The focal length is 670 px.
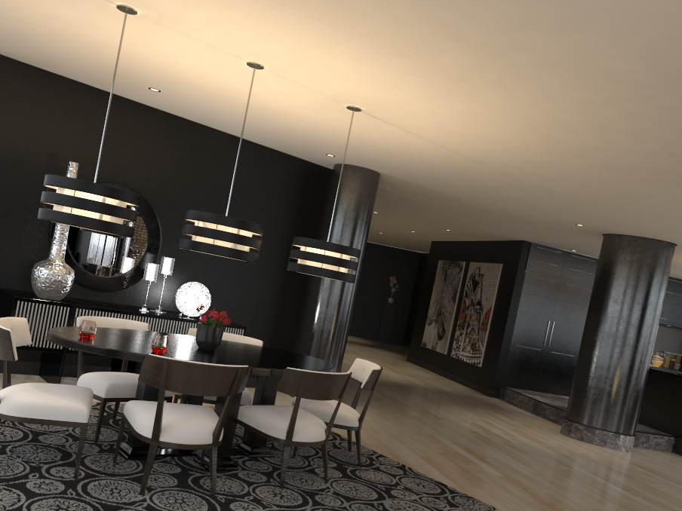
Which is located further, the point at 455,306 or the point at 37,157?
the point at 455,306

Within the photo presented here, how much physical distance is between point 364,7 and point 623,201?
4228 mm

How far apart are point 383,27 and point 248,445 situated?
304 cm

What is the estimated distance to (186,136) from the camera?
22.9ft

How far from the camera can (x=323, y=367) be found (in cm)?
482

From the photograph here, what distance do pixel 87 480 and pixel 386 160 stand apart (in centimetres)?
438

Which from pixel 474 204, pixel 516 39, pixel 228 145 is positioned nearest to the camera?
pixel 516 39

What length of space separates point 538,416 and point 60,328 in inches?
305

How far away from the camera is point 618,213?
724 centimetres

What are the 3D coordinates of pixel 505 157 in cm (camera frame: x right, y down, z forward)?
(141, -84, 576)

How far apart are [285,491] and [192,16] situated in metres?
2.93

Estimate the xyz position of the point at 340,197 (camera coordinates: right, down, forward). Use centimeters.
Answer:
(0, -66, 762)

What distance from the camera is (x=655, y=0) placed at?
8.86ft

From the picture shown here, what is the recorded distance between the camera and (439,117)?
500 centimetres

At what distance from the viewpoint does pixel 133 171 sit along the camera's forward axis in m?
6.66

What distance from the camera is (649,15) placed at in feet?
9.29

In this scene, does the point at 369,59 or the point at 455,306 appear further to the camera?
the point at 455,306

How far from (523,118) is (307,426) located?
8.35 ft

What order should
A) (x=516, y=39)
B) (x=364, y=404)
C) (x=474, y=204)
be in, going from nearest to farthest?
(x=516, y=39)
(x=364, y=404)
(x=474, y=204)

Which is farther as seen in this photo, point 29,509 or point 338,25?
point 338,25

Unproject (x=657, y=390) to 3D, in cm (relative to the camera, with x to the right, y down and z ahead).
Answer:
(463, 196, 950)

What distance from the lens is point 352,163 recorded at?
7508 mm

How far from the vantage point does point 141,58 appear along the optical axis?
5.09 meters
